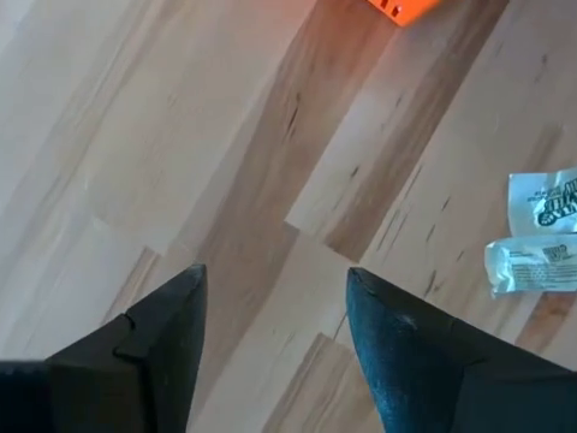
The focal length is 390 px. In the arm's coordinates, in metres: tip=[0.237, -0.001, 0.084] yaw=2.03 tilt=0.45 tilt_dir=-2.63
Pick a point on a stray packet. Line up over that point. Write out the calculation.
Stray packet: pixel (549, 262)
Spot straight below the gripper: (271, 274)
Offset right in the image ≈ 0.140 m
Offset up in the image ≈ 0.006 m
Image right, in the arm's axes = (cos(yaw), sin(yaw)) = (cos(2.03), sin(2.03)) = (-0.443, 0.896)
Image up, in the arm's axes = (-sin(yaw), cos(yaw)) = (-0.896, -0.443)
Move = offset right * image right + offset up * image up = 0.140 * (-0.443, 0.896) + 0.006 * (-0.896, -0.443) = (-0.067, 0.123) m
Target = tip + move = (0.237, -0.001) + (-0.067, 0.123) = (0.170, 0.122) m
Length of the move = sqrt((-0.067)^2 + 0.123^2) = 0.140 m
Lined up before the move (within 0.02 m)? 0.140 >= 0.02, so no
